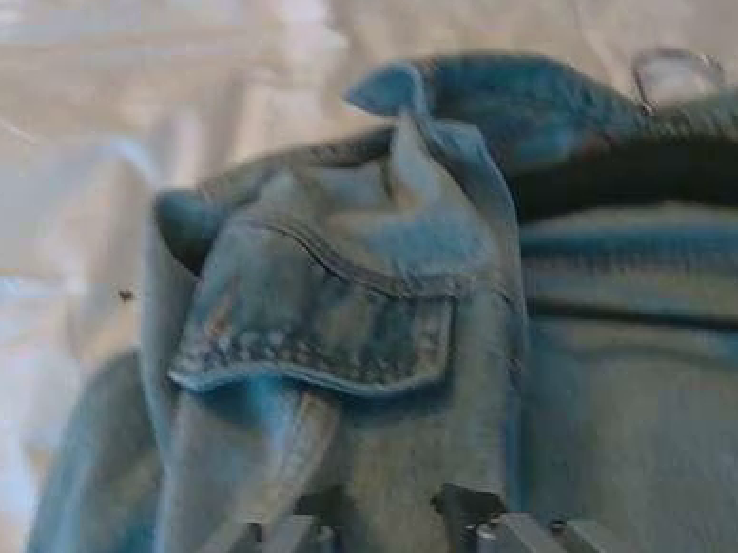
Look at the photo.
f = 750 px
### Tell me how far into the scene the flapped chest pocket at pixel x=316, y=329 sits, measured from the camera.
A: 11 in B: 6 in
A

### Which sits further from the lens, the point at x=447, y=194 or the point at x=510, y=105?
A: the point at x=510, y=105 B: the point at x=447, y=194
A

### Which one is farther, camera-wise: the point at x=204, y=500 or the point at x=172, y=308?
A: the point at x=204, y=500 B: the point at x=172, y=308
B

